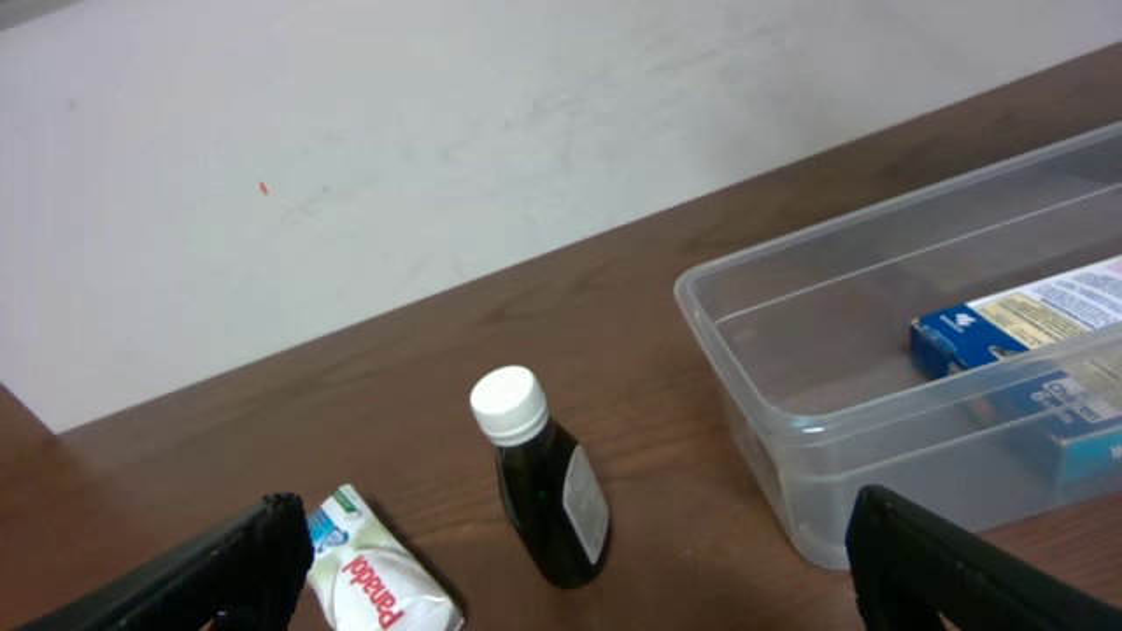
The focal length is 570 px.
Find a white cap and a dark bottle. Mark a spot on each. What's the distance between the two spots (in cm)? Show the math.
White cap: at (509, 397), depth ~ 23.7 cm
Dark bottle: at (554, 505), depth ~ 25.2 cm
Offset across the image ~ 5.4 cm
Depth offset = 25.2 - 23.7 = 1.5 cm
Straight-line distance = sqrt(offset across the image**2 + depth offset**2) = sqrt(5.4**2 + 1.5**2) = 5.6 cm
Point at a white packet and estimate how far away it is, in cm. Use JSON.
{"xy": [376, 588], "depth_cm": 27.6}
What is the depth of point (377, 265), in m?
0.60
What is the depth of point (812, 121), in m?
0.59
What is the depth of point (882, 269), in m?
0.31
